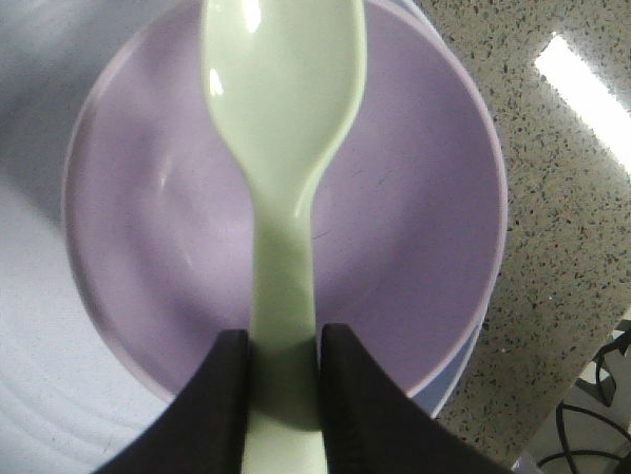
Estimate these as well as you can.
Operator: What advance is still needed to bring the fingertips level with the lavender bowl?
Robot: 71 mm
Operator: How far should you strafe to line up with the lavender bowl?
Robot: 47 mm to the right
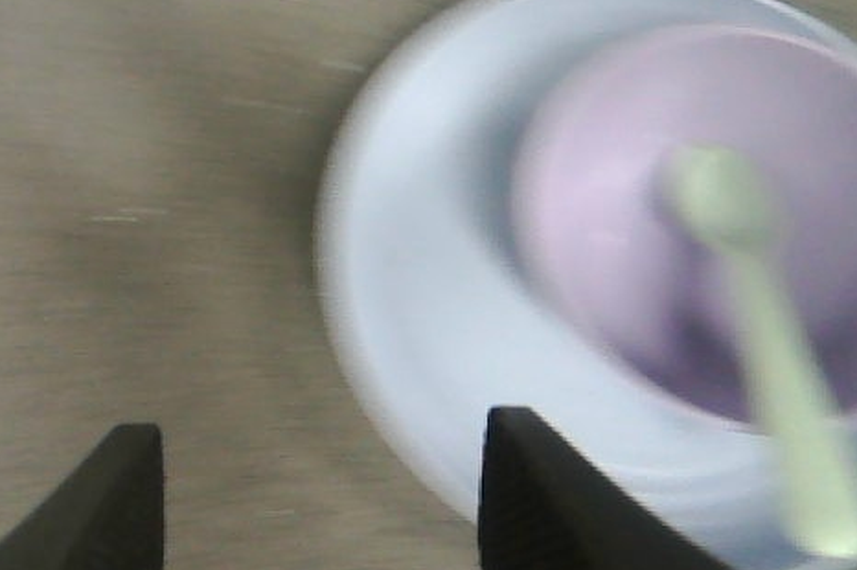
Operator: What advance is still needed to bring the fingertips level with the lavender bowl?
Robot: 213 mm
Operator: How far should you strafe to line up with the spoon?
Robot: 150 mm to the right
